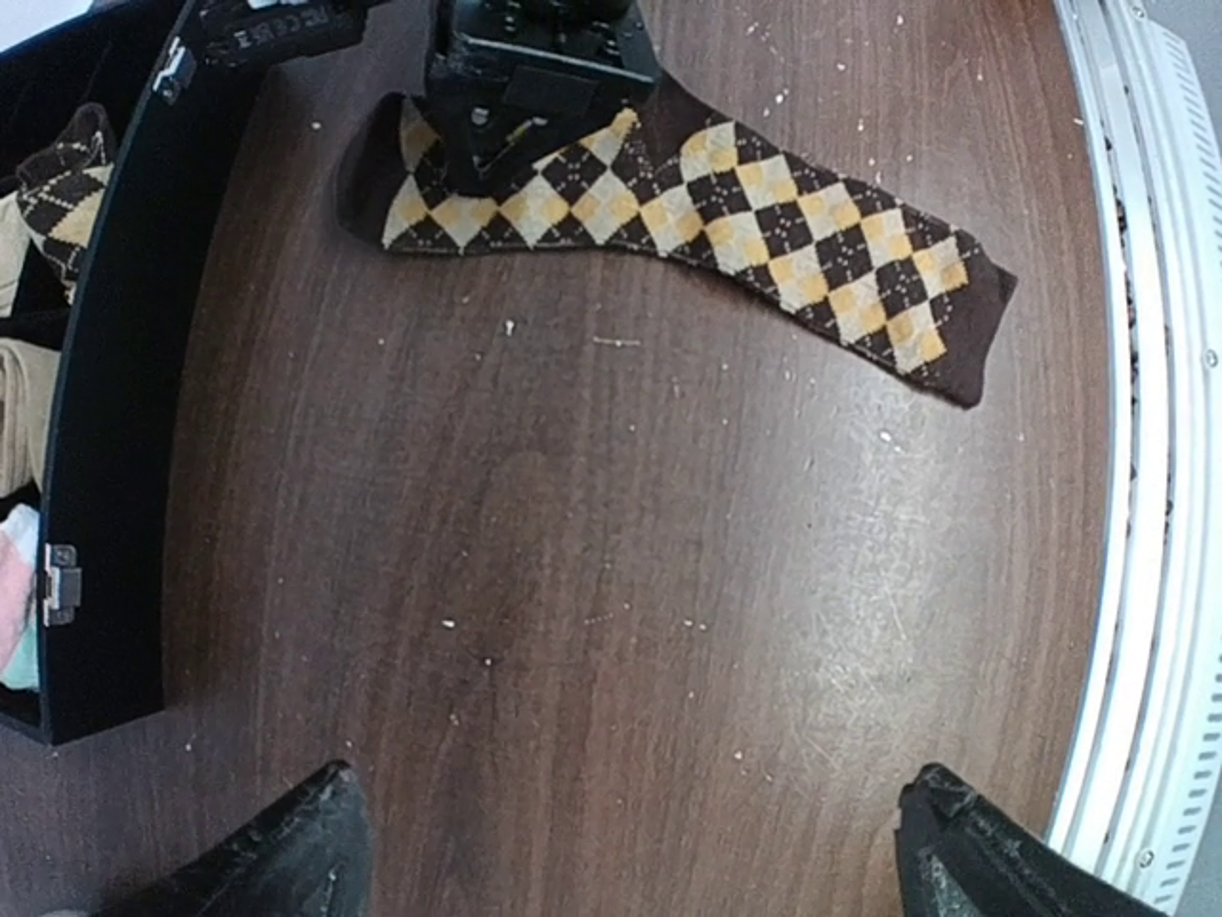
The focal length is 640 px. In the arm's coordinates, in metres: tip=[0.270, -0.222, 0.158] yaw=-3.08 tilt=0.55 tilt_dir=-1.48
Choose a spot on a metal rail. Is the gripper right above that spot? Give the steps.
Metal rail: pixel (1144, 480)
Spot straight below the gripper: (640, 663)
Offset right in the image ≈ 0.253 m
Offset up in the image ≈ 0.074 m
Image right, in the arm's axes = (cos(yaw), sin(yaw)) = (cos(-3.08), sin(-3.08)) = (-0.998, -0.062)
Image up, in the arm's axes = (-sin(yaw), cos(yaw)) = (0.062, -0.998)
Move = offset right · image right + offset up · image up = 0.253 · (-0.998, -0.062) + 0.074 · (0.062, -0.998) = (-0.248, -0.090) m
New position = tip + move = (0.270, -0.222) + (-0.248, -0.090) = (0.022, -0.312) m
Length of the move = √((-0.248)² + (-0.090)²) = 0.264 m
Lined up (within 0.02 m)? 0.264 ≥ 0.02, so no
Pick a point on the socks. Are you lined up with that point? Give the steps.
Socks: pixel (764, 211)
Spot straight below the gripper: (640, 663)
Offset right in the image ≈ 0.053 m
Offset up in the image ≈ 0.186 m
Image right, in the arm's axes = (cos(yaw), sin(yaw)) = (cos(-3.08), sin(-3.08)) = (-0.998, -0.062)
Image up, in the arm's axes = (-sin(yaw), cos(yaw)) = (0.062, -0.998)
Move = offset right · image right + offset up · image up = 0.053 · (-0.998, -0.062) + 0.186 · (0.062, -0.998) = (-0.041, -0.189) m
New position = tip + move = (0.270, -0.222) + (-0.041, -0.189) = (0.229, -0.411) m
Length of the move = √((-0.041)² + (-0.189)²) = 0.193 m
Lined up (within 0.02 m)? 0.193 ≥ 0.02, so no
